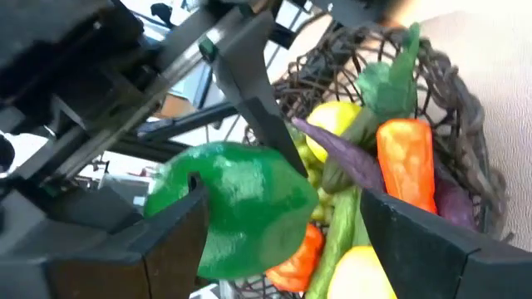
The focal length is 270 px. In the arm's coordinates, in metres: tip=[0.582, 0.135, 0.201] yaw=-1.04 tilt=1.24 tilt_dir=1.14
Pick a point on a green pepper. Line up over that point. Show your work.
Green pepper: at (241, 203)
Going straight down, the gripper lands at: (505, 246)
Gap right in the image: about -0.012 m
Gap up in the image: about -0.002 m
Image right, in the arm's axes = (cos(yaw), sin(yaw)) = (cos(-1.04), sin(-1.04)) = (0.506, -0.862)
Image up, in the arm's axes = (-sin(yaw), cos(yaw)) = (0.862, 0.506)
Move = gap right * image right + gap up * image up = -0.012 * (0.506, -0.862) + (-0.002) * (0.862, 0.506) = (-0.008, 0.009) m
Goal = tip + move = (0.582, 0.135) + (-0.008, 0.009) = (0.574, 0.144) m
Length of the move = sqrt((-0.008)^2 + 0.009^2) = 0.012 m
Lined up before the move (within 0.02 m)? 0.012 < 0.02, so yes
